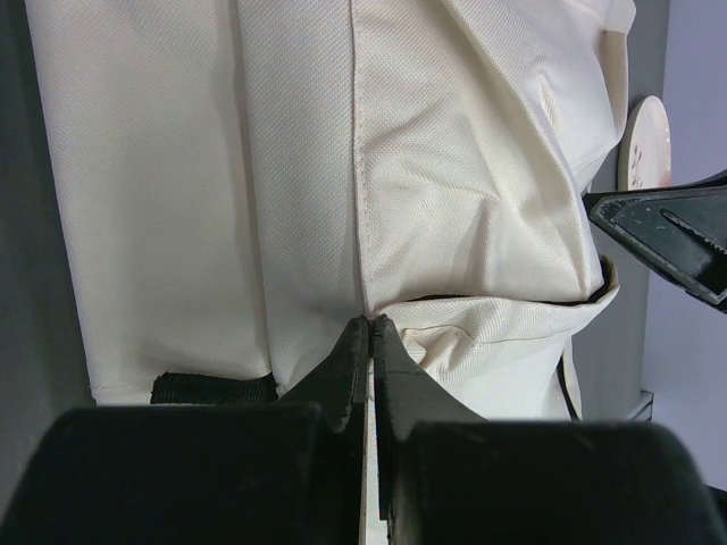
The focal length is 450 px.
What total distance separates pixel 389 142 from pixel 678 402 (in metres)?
0.838

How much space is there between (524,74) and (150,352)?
0.507ft

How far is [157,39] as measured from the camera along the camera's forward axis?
0.121 m

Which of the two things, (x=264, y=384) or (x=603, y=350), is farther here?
(x=603, y=350)

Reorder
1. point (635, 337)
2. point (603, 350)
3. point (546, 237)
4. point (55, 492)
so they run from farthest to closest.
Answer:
point (635, 337) > point (603, 350) > point (546, 237) > point (55, 492)

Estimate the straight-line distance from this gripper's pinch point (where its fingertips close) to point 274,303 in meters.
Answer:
0.033

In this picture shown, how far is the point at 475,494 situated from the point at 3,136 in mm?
168

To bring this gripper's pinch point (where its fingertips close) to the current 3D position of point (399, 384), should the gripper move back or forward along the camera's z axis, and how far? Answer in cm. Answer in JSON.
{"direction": "back", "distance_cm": 6.0}

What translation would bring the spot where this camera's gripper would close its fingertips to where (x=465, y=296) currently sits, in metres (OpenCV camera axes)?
(0.035, -0.010, 0.018)

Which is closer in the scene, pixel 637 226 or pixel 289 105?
pixel 289 105

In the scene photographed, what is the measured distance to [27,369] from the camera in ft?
0.476

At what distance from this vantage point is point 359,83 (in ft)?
0.419

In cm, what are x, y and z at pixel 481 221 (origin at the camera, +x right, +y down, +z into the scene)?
(4.1, -1.9, 16.1)

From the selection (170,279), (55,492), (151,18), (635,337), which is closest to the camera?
(55,492)

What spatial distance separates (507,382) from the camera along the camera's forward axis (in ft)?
0.667

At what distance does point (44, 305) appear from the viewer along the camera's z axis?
0.478 ft

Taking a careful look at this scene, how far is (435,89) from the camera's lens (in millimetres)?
142

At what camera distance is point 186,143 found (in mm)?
131

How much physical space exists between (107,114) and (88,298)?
0.177 feet

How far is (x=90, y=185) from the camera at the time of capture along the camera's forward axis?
0.124 meters

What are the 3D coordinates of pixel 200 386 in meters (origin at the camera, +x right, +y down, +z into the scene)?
(-0.057, 0.038, 0.148)

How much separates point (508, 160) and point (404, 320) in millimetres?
69

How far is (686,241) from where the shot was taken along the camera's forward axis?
24.6 centimetres

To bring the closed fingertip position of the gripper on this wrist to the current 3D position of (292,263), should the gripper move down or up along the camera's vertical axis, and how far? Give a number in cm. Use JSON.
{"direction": "up", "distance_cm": 2.2}

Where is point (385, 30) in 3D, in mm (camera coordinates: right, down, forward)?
(5, -72, 130)

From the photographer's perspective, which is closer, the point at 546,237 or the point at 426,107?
the point at 426,107

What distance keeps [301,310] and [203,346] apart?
35mm
